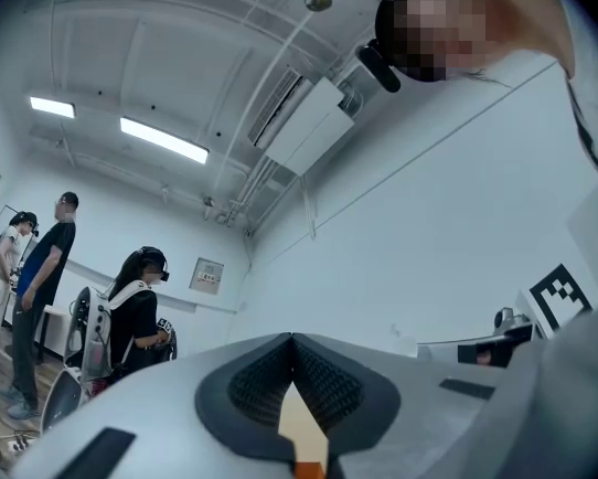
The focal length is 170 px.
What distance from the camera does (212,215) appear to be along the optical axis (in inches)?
114.22

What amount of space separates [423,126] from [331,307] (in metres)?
1.57

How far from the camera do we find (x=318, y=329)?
1146 millimetres

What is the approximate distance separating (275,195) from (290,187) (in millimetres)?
442

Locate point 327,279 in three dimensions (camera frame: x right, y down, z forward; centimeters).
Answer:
(22.5, 31.9, 129.1)

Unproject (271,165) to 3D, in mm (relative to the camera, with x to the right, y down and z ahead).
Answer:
(-361, -1021, 2173)

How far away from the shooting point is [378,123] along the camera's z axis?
1478 millimetres

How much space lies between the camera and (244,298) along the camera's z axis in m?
2.57

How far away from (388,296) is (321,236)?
0.85 meters

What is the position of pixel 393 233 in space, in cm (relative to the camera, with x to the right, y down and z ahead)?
(59.1, -4.4, 97.7)

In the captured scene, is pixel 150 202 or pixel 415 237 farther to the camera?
pixel 150 202

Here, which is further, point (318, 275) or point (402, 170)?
point (318, 275)

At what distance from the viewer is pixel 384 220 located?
1.07 metres

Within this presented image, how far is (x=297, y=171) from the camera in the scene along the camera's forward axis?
192.9 centimetres

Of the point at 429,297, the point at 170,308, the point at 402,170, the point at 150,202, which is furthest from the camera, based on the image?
the point at 150,202

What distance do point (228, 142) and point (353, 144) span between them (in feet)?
5.52

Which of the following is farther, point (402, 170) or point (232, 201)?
point (232, 201)

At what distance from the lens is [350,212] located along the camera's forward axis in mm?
1368

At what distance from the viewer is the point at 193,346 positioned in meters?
1.93

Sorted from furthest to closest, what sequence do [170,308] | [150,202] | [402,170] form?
[150,202] > [170,308] > [402,170]

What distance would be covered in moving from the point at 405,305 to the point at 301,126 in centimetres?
171.9

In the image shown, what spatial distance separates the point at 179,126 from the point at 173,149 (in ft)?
2.14

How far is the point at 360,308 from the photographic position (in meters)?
0.96
